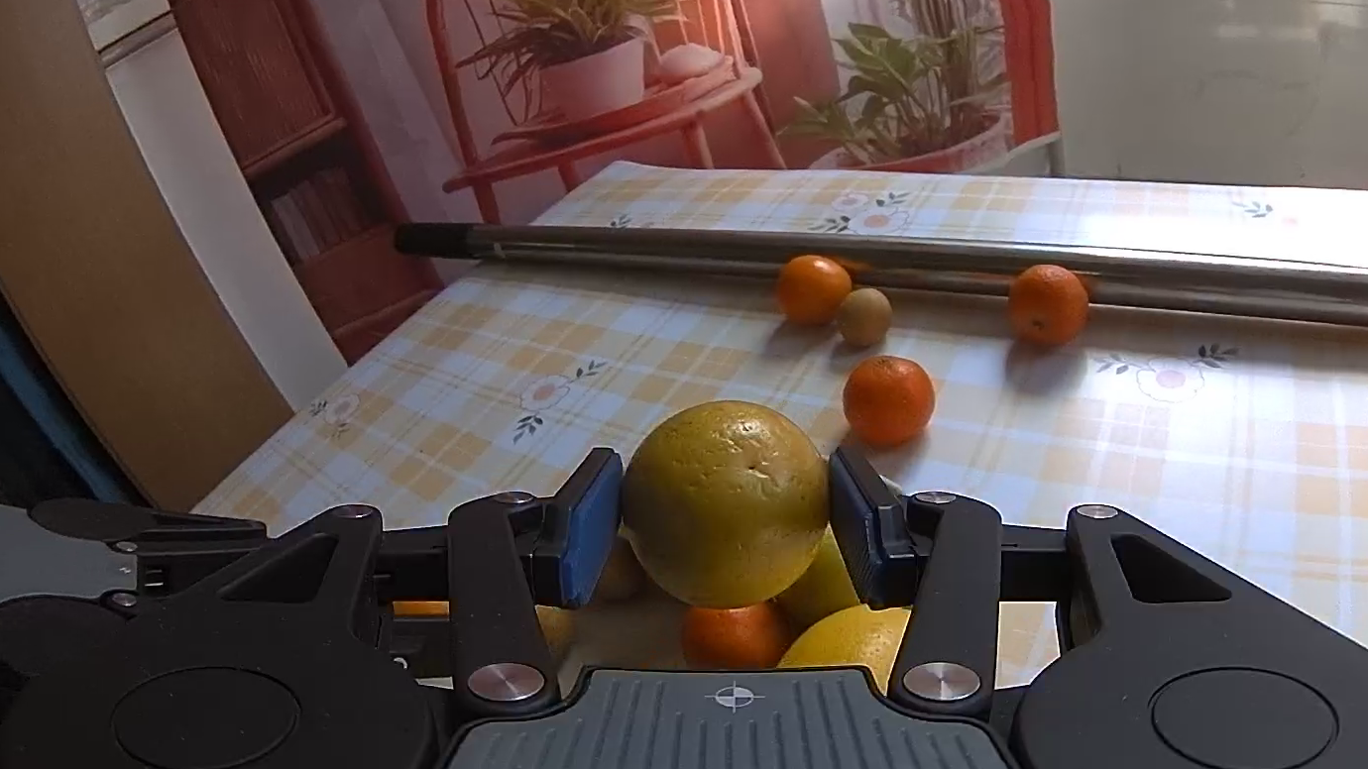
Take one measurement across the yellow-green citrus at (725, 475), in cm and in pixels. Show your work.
Real size ≈ 3.8 cm
Opposite edges: (725, 400), (725, 608)
Apparent size = 608 - 400 = 208 px
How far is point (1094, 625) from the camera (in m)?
0.065
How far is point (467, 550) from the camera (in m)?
0.082
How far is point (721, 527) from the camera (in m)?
0.120
